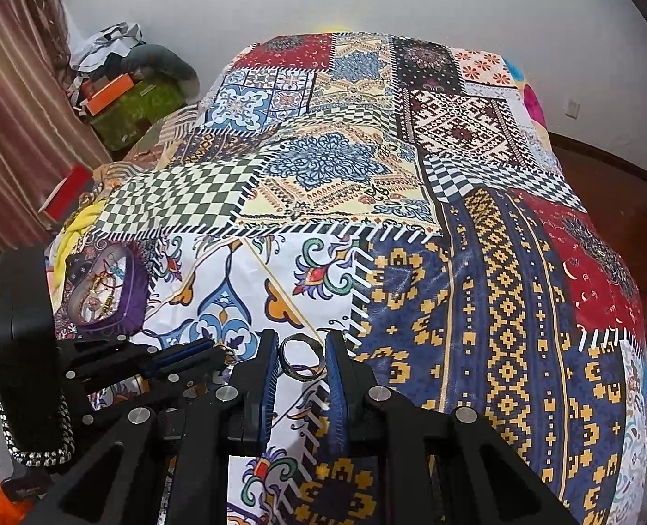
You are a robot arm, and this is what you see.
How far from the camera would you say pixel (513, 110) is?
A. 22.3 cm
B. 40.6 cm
B
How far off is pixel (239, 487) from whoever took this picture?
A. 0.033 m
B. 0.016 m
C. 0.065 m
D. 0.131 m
D
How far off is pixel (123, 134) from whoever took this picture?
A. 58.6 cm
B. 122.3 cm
B
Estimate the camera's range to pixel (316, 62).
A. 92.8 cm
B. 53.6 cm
B
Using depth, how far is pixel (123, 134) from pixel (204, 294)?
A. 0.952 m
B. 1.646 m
B
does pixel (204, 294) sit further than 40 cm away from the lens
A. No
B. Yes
A
